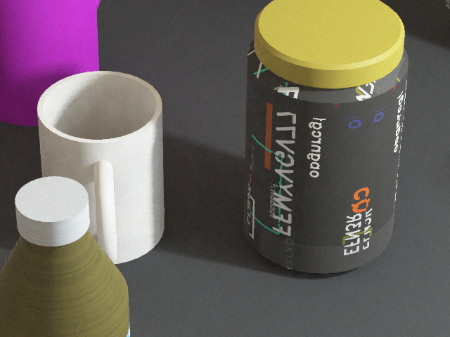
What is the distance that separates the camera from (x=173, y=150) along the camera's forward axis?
3.195 ft

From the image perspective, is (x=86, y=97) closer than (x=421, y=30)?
Yes

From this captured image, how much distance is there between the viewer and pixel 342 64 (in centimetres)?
79.9

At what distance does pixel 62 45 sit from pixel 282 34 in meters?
0.19

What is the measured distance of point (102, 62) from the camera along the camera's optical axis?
1.05m

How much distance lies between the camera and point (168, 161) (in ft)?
3.17

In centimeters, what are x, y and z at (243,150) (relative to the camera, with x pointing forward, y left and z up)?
(97.5, -1.1, 1.1)

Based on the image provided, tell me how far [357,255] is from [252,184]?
7.0 centimetres

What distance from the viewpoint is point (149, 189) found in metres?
0.87

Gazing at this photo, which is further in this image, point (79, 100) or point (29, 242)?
point (79, 100)

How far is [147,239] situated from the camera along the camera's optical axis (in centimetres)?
89.3

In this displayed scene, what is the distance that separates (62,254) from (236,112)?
0.36 meters

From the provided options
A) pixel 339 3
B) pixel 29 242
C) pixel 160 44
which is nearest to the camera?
pixel 29 242

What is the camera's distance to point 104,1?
111.0 cm

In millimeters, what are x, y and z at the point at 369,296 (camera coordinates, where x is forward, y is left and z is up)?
(871, -79, -70)

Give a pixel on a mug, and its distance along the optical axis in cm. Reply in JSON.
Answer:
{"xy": [109, 163], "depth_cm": 84.3}

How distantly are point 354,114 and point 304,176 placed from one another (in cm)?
4.7

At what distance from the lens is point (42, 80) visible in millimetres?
973
